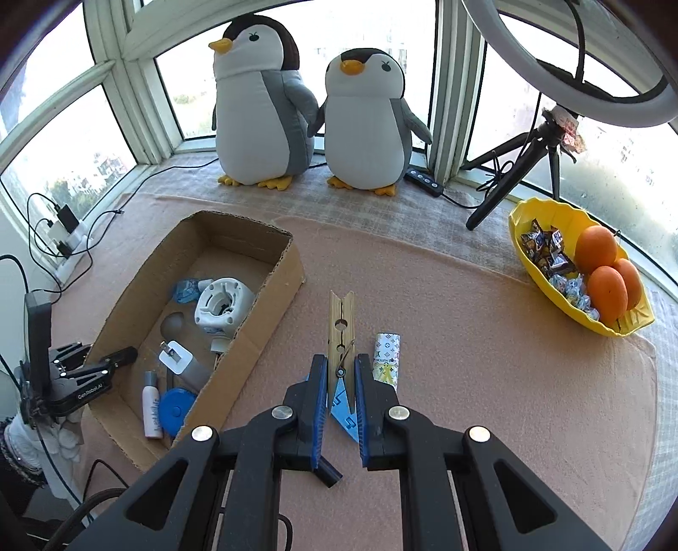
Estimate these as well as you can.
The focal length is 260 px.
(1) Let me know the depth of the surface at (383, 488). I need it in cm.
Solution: Maybe 17.6 cm.
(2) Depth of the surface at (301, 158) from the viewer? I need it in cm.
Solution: Looks like 36.4 cm.
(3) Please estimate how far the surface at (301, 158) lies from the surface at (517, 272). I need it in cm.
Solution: The distance is about 35.1 cm.
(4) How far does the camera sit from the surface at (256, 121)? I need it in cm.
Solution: About 30.6 cm.
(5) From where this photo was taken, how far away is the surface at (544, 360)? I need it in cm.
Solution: The depth is 21.7 cm.
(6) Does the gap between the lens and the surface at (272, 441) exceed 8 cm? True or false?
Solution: False.
